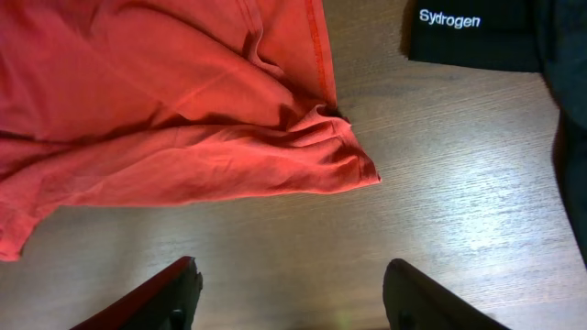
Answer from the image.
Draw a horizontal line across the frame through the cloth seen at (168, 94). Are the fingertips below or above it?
In the frame, the fingertips are below the cloth seen at (168, 94).

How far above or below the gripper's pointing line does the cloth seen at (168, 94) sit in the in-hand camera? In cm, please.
Jog 1.2 cm up.

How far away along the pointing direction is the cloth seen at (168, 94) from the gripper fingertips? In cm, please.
22.4 cm ahead.

